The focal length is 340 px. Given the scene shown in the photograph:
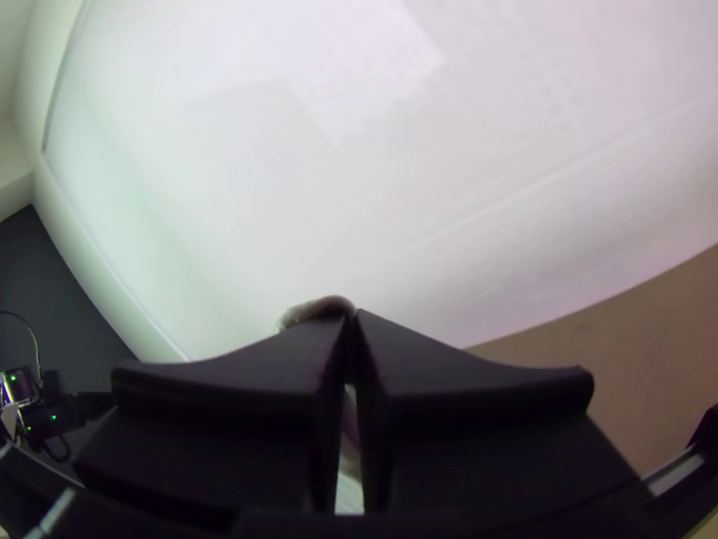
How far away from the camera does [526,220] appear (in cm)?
48.8

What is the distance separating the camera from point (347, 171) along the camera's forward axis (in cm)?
54.3

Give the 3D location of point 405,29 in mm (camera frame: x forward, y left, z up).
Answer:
(390, -68, 332)

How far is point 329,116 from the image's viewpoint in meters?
0.500

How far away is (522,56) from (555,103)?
81 millimetres

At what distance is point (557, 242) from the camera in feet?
1.597

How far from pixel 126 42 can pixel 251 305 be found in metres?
0.730

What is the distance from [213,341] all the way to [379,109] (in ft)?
2.828

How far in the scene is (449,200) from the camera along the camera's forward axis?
514mm

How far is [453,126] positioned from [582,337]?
389mm

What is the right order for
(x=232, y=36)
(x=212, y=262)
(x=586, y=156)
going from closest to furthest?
(x=586, y=156), (x=232, y=36), (x=212, y=262)

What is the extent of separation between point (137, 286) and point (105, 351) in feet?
2.389

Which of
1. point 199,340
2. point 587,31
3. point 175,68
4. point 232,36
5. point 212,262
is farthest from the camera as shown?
point 199,340

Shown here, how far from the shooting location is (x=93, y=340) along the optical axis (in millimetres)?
1345

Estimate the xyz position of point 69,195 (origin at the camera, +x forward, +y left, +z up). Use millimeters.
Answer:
(943, 1112, 244)

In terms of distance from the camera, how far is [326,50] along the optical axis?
17.31 inches

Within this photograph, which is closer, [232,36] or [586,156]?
[586,156]

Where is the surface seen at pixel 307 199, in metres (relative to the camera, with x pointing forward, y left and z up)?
(0.599, 0.092, 0.125)

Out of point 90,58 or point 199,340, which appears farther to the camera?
point 199,340

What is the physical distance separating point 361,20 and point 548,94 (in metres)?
0.290

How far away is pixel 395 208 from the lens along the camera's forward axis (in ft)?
1.811

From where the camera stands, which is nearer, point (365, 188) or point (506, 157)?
point (506, 157)

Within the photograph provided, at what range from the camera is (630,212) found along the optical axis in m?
0.413
